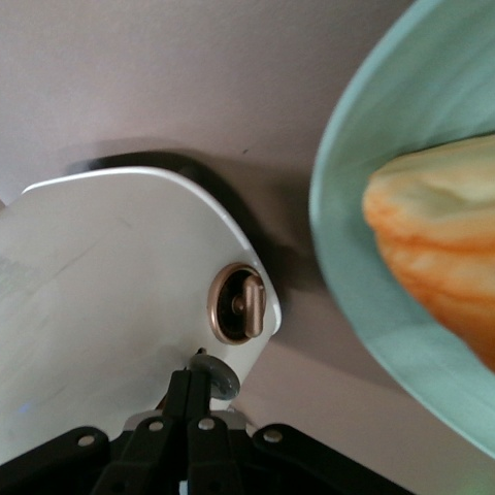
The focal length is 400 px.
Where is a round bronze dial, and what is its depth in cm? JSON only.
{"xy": [238, 303], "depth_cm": 20.1}
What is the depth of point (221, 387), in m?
0.160
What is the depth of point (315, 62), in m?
0.124
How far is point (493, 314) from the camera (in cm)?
9.0
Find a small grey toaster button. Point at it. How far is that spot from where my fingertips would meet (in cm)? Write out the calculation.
Where the fingertips would meet: pixel (195, 384), depth ≈ 15.5 cm
Small grey toaster button: pixel (220, 378), depth ≈ 15.8 cm
Forward = object depth − fingertip depth = 15.8 − 15.5 = 0.3 cm
Right of the fingertips ≈ 1.0 cm
Down from the fingertips ≈ -0.1 cm
Straight-line distance = √(forward² + right² + down²) = √(0.3² + 1.0² + (-0.1)²) = 1.0 cm
